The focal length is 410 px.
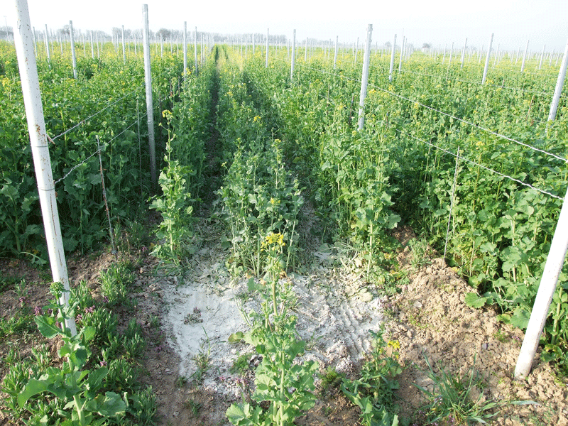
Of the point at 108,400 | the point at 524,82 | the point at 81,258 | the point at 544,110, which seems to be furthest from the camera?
the point at 524,82

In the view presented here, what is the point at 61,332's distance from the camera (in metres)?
2.47

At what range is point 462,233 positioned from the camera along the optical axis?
4.43 metres

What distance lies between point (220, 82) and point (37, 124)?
54.7ft

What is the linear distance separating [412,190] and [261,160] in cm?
222

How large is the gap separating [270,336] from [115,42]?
38397 millimetres

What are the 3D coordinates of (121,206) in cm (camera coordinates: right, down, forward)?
(-219, -8, 547)

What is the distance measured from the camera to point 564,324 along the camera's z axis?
3.30 meters

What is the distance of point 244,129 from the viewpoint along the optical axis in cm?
751

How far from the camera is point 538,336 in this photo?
10.1ft

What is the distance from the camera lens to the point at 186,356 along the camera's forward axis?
140 inches

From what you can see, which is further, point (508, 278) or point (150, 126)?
point (150, 126)

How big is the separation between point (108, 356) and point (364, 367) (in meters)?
2.04

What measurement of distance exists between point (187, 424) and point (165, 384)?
1.36ft

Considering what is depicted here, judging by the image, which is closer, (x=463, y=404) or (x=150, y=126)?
(x=463, y=404)

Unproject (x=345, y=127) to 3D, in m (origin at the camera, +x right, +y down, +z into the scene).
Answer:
(0.95, -1.32, 6.27)

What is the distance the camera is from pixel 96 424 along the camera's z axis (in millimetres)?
2627

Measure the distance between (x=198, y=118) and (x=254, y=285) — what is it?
4.99 m

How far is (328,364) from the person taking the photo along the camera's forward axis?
138 inches

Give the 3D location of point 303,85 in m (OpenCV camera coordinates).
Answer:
(0.59, -3.86, 12.35)

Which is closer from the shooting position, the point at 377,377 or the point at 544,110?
the point at 377,377

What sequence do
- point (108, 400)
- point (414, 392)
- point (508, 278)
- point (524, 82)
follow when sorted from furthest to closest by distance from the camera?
point (524, 82)
point (508, 278)
point (414, 392)
point (108, 400)

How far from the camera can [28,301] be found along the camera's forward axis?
3.93 meters
